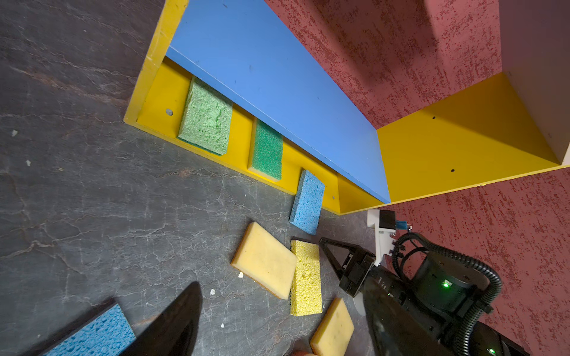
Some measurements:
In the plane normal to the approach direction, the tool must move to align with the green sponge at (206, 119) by 11 cm left and 2 cm up.
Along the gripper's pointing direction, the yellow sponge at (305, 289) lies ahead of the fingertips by 19 cm.
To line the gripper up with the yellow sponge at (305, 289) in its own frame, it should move 5 cm right and 26 cm down.
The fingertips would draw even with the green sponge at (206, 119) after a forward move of 25 cm.
